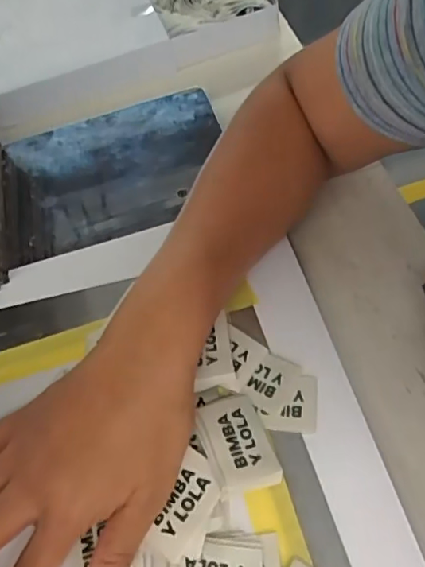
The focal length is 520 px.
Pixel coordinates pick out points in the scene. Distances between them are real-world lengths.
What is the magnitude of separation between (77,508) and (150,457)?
1.59 inches

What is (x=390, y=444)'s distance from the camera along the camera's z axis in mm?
316

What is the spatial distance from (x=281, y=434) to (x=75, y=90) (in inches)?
14.88

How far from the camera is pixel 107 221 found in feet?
1.35

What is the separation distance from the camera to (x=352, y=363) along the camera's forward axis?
34.2 cm

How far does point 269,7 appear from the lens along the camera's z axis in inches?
19.72

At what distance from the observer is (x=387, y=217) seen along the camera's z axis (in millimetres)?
399

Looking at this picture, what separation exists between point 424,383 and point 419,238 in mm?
113

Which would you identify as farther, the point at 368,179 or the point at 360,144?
the point at 368,179

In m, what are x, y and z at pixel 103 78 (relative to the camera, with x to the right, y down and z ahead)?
(-0.105, -0.200, 0.500)

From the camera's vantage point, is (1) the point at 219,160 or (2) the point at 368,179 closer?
(1) the point at 219,160

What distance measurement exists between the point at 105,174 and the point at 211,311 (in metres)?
0.20

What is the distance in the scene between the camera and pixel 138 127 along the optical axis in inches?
18.18

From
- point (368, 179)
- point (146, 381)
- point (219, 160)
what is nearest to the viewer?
point (146, 381)

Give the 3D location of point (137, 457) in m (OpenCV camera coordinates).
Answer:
(-0.036, 0.084, 0.263)

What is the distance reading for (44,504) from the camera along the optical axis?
0.871 feet

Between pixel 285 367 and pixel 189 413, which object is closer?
pixel 189 413

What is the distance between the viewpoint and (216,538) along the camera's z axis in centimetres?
28.4

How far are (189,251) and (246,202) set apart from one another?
50 millimetres

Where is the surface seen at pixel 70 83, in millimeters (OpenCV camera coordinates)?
(-135, -192, 496)

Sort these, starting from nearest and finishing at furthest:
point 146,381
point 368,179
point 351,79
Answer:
point 146,381 < point 351,79 < point 368,179

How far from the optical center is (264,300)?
0.36m

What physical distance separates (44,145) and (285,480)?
344 millimetres
